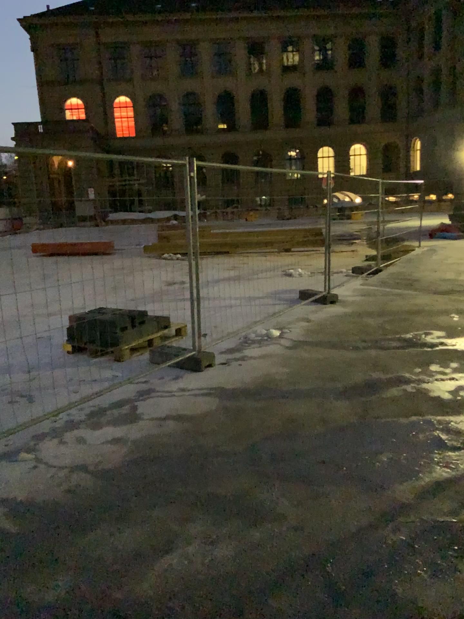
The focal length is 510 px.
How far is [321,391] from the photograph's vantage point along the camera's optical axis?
4.22m

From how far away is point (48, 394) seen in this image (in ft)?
13.9

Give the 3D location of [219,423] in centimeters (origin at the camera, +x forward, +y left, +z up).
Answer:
(370, 8, -87)

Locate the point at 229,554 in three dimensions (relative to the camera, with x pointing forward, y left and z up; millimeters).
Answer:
(2316, 6, -1136)

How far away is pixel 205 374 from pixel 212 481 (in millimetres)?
1779

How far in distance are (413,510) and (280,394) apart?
1727mm

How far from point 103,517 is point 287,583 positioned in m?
1.00

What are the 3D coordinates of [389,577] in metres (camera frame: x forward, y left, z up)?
(2.14, -0.66, -1.15)

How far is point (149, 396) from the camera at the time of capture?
4.22 meters

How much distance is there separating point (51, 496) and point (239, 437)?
124 cm

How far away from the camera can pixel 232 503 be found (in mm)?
2709

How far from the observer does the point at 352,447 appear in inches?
129

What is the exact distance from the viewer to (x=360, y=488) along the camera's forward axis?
2.80 meters

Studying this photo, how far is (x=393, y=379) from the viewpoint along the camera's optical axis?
4430 millimetres

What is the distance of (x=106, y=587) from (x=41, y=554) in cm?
42

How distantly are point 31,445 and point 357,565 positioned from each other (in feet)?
7.30

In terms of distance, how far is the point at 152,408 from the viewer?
3980 mm

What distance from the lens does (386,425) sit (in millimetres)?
3557
